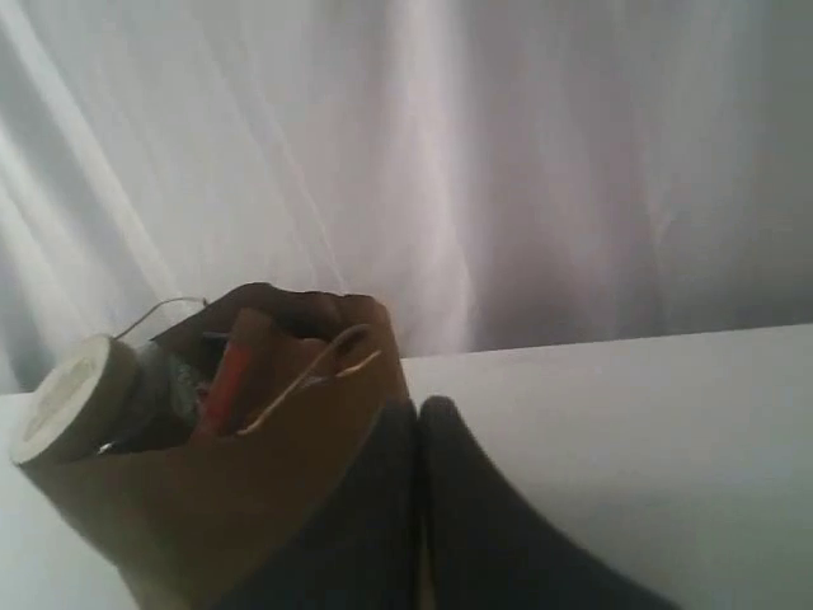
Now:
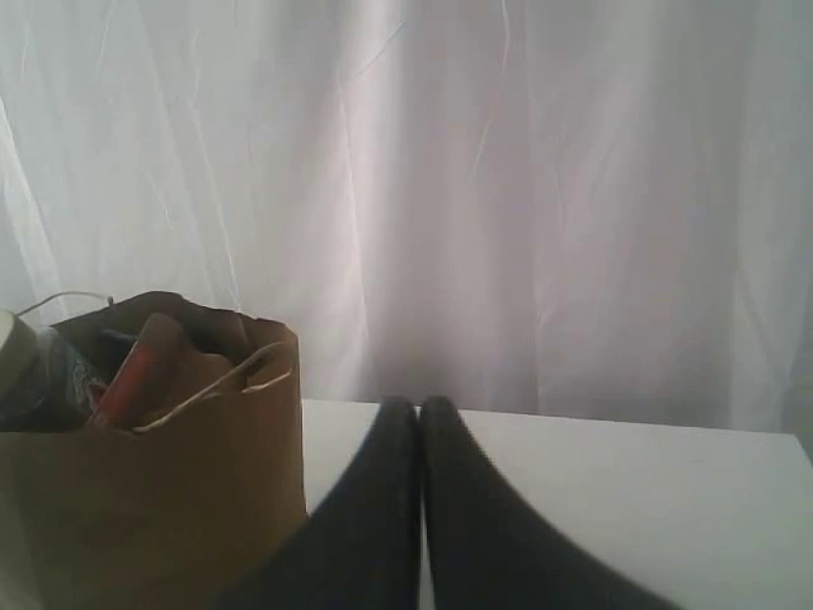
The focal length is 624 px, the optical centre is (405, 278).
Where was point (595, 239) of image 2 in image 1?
[706, 132]
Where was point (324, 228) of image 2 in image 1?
[405, 182]
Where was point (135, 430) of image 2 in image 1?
[237, 433]
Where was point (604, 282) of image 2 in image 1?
[724, 178]
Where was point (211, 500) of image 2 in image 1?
[332, 485]
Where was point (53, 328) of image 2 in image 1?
[153, 342]
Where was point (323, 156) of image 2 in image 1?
[388, 108]
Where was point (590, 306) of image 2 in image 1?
[712, 209]
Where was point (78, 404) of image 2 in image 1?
[185, 413]
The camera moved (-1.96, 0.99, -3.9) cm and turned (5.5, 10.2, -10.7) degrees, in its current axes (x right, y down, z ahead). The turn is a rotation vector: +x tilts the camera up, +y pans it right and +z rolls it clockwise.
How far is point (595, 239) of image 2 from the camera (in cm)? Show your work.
In image 1: (706, 132)
Lens distortion: small
Without the rotation = (706, 132) rotated by (-5.5, -10.2, 10.7) degrees = (590, 245)
Shift in y = 245 - 239 = 6 px, too small to triangulate
Estimated depth ≈ 80.5 cm
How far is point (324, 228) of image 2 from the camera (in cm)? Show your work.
In image 1: (405, 182)
Lens distortion: small
Without the rotation = (405, 182) rotated by (-5.5, -10.2, 10.7) degrees = (306, 233)
Shift in x = 306 - 324 = -18 px
Pixels from centre = 306 - 405 = -99 px
Depth = (focal length × move right - pixels from centre × move ahead) / shift = (624 × (-1.96) - (-99) × (-3.9)) / (-18) = (-1223.04 - 386.1) / (-18) = -1609.14 / (-18) = 89.4 cm
